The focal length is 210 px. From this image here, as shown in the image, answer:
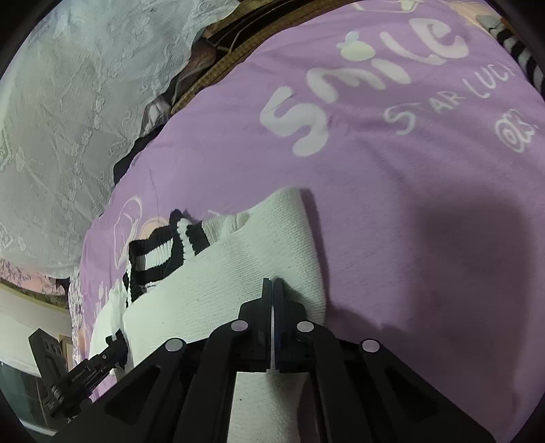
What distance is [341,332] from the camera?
0.09 meters

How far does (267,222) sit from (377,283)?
6.9 centimetres

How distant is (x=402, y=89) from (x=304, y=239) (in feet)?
0.43

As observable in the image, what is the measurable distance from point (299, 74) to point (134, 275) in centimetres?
29.3

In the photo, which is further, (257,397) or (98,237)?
(98,237)

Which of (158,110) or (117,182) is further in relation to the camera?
(117,182)

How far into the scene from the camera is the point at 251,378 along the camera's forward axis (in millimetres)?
96

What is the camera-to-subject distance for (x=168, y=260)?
0.20 metres

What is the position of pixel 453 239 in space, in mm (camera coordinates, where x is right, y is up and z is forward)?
(85, -4, 72)

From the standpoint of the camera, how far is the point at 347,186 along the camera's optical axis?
0.375 feet

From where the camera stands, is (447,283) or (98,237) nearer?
(447,283)

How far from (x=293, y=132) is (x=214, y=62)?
0.41 meters

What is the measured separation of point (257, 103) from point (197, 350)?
196mm

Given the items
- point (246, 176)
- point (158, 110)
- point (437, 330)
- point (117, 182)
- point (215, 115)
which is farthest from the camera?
point (117, 182)

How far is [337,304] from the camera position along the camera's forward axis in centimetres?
9.6

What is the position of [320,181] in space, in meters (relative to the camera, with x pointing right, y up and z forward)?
(0.029, 0.032, 0.127)

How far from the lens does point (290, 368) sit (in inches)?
2.58

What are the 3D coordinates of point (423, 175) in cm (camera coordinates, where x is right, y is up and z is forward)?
(7.9, 3.0, 8.7)

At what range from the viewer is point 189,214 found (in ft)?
0.67

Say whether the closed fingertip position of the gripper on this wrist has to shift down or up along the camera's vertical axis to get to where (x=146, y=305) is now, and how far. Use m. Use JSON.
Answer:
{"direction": "down", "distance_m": 0.042}

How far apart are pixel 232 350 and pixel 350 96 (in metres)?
0.16

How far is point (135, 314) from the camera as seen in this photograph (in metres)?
0.20

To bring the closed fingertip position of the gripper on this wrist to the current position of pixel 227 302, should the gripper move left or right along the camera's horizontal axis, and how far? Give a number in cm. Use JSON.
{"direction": "left", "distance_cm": 3.1}

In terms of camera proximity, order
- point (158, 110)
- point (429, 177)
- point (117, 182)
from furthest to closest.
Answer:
point (117, 182) → point (158, 110) → point (429, 177)

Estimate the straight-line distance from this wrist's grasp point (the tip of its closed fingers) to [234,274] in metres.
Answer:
0.03

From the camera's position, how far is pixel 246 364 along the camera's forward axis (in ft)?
0.22

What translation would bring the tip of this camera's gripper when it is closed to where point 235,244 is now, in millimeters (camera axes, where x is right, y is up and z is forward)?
(-27, 28, 9)
